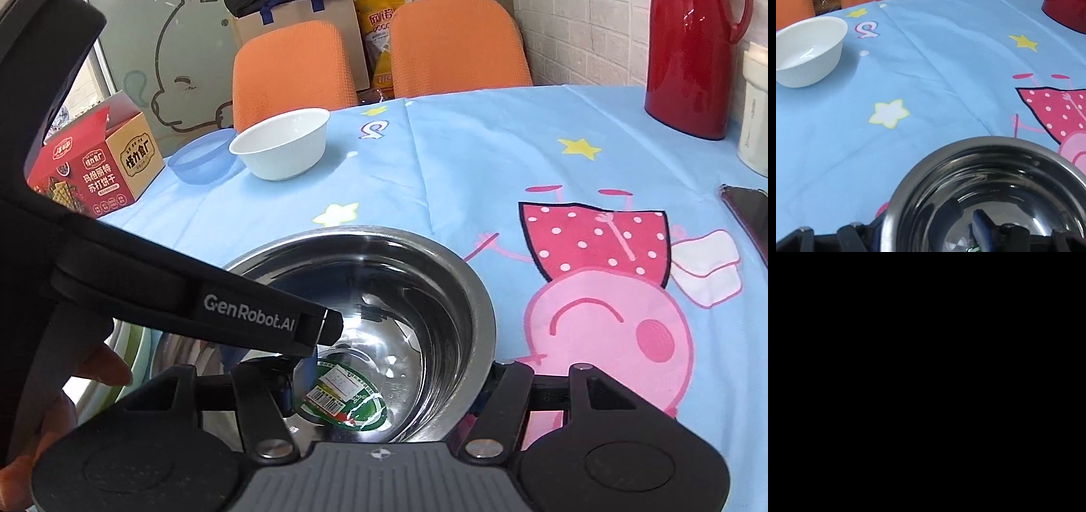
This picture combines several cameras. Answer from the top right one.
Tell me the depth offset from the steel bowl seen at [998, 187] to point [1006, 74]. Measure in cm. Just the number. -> 12.5
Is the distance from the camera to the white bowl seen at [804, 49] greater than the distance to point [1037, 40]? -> No
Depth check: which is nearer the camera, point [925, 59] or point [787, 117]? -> point [787, 117]
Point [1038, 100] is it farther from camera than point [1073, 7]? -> No
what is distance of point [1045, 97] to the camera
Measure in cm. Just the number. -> 25.7
